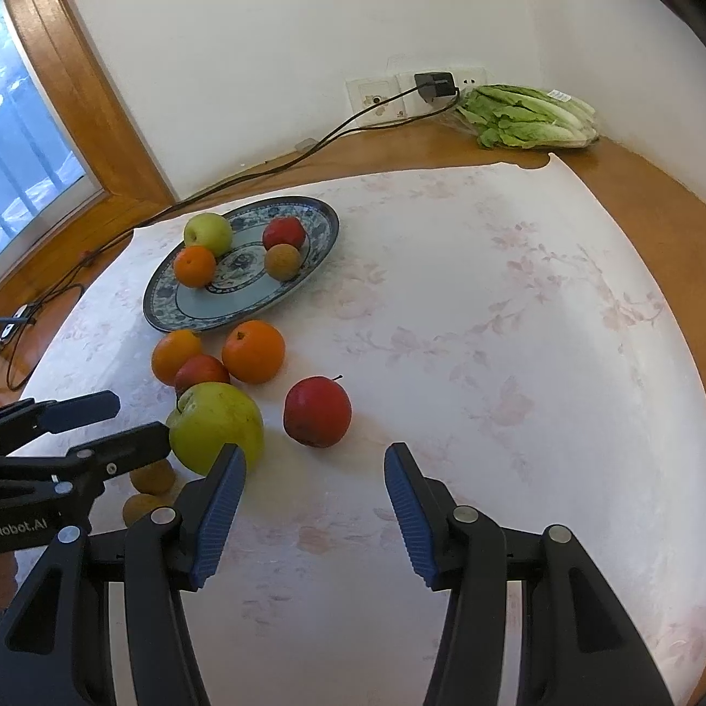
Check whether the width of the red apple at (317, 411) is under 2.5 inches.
yep

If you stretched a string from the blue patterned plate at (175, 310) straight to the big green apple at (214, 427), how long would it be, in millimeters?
157 millimeters

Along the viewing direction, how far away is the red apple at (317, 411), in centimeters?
14.0 centimeters

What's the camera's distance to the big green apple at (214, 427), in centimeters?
13.3 centimeters

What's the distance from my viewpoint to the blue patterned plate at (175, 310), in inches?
10.0 inches

